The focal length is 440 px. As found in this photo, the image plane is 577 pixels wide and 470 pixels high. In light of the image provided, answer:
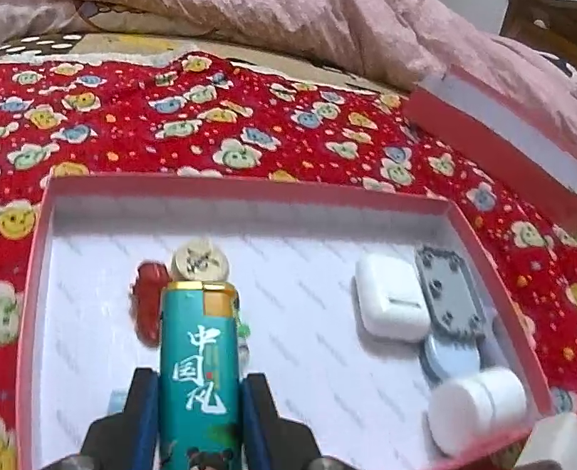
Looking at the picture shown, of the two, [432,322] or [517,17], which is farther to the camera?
[517,17]

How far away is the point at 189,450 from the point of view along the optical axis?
10.0 cm

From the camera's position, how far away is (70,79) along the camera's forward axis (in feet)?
1.36

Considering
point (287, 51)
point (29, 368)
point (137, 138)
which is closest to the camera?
point (29, 368)

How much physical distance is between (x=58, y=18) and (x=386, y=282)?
68.0 cm

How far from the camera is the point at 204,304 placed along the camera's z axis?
127 millimetres

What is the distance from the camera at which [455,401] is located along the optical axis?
0.658ft

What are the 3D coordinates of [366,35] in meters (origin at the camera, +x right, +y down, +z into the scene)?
(0.158, -0.366, 0.743)

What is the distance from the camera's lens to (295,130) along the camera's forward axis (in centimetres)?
42.5

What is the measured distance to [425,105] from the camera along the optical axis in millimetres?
527

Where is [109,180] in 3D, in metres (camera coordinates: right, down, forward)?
(-0.097, -0.031, 0.224)

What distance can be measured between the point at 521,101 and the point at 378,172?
1.947 feet

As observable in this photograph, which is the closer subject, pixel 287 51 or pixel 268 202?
pixel 268 202

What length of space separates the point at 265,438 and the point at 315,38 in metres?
0.76

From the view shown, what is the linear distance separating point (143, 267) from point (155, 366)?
49 mm

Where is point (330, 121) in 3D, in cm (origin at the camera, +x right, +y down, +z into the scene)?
(5.1, -12.7, 48.2)

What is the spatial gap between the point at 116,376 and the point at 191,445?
94 millimetres

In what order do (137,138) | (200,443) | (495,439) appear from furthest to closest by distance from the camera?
(137,138)
(495,439)
(200,443)

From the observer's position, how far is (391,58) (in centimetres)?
74.6

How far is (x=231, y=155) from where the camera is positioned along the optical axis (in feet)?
1.10

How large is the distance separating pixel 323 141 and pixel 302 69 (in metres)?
0.32

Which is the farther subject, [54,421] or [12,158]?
[12,158]

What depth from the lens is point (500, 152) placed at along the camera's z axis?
489mm
